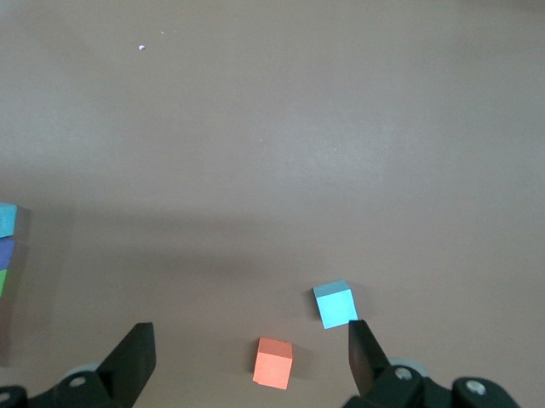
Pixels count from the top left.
[request] How far from the camera would you say pixel (422, 116) is (cm)? Answer in a sentence.
[reply] The depth is 59.5 cm.
[request] For the log: distance between pixel (490, 128) and pixel (101, 93) (cm)? Answer in a sentence.
[reply] That's roughly 71.3 cm.
[request] Pixel (88, 229) is how far from the camera (cm)? Tell me briefly.
[reply] Roughly 61.9 cm.
[request] Range to pixel (101, 93) (cm)? Answer in a sentence.
[reply] The camera is 59.7 cm from pixel (101, 93).
[request] Distance of pixel (490, 128) from the lens (cm)? Tell me briefly.
[reply] About 59.5 cm.
[request] How far is pixel (410, 172) from where the picture was taken (cm)? Tell me briefly.
[reply] Around 60.4 cm.
[request] Quick one: depth of pixel (36, 297) (cm)? Tell me briefly.
[reply] 63.1 cm.
[request] distance from camera to pixel (441, 51) (cm)? Tell me briefly.
[reply] 58.5 cm or so.
